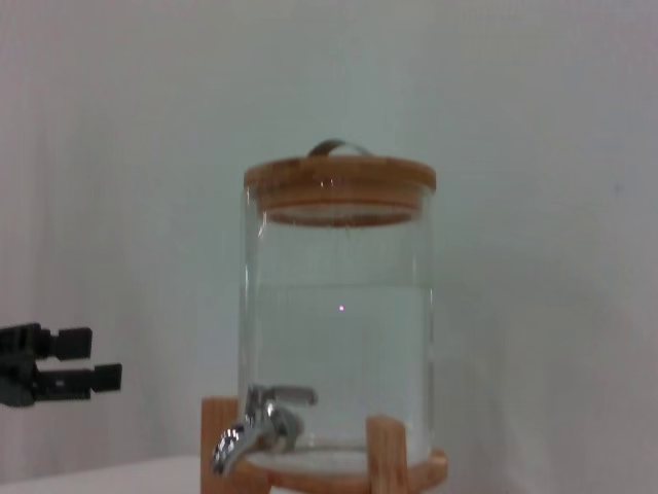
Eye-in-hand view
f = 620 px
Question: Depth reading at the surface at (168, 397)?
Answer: 992 millimetres.

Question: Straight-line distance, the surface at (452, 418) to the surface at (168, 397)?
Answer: 538 millimetres.

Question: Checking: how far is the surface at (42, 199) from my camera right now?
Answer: 1376 millimetres.

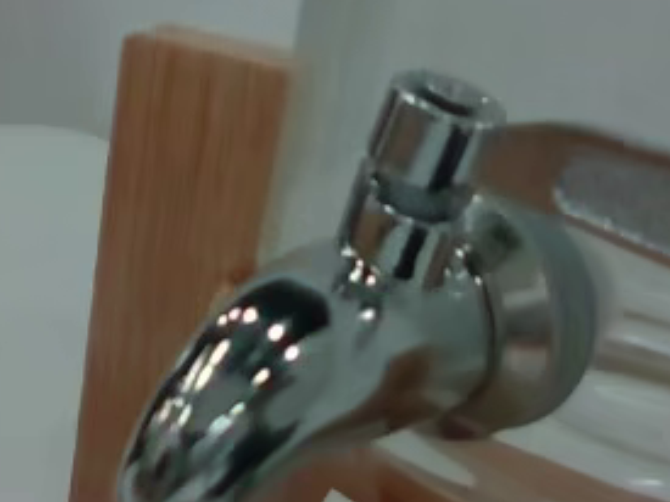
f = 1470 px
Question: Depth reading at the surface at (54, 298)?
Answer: 577 millimetres.

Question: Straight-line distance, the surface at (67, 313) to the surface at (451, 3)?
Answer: 380 millimetres.

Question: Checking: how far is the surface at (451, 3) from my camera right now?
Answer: 210 millimetres.

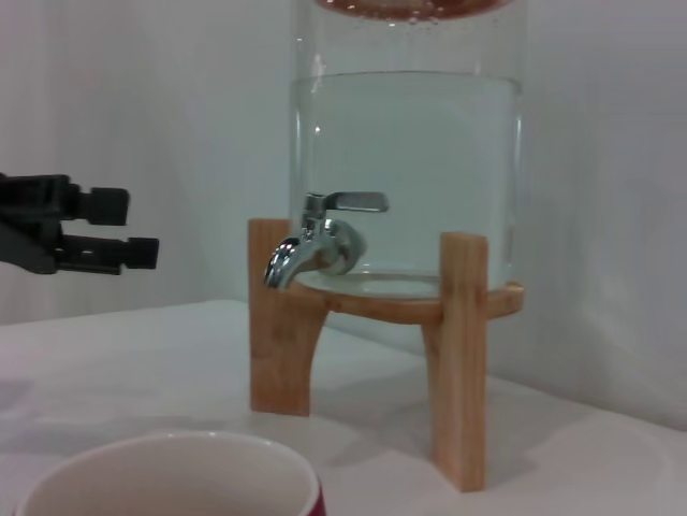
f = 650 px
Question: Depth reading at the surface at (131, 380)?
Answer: 591 millimetres.

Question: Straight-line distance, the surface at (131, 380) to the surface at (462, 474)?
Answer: 333 millimetres.

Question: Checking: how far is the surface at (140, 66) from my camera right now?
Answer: 1060 millimetres.

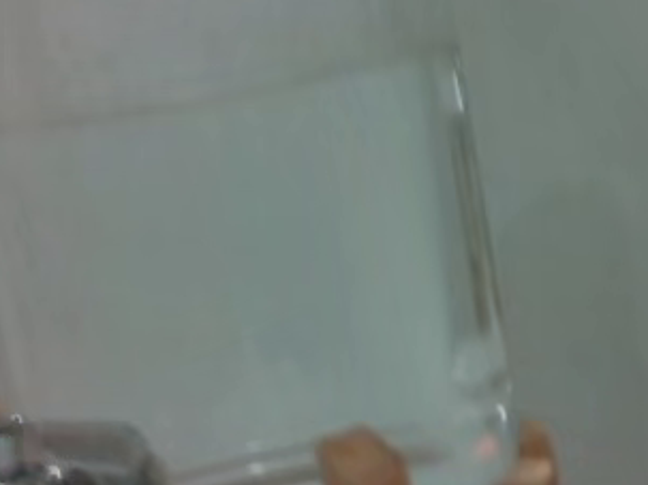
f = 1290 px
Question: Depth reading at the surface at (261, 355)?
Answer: 346 millimetres.

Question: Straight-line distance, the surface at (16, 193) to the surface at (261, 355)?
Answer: 77 millimetres.

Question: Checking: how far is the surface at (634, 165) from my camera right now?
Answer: 483 millimetres.

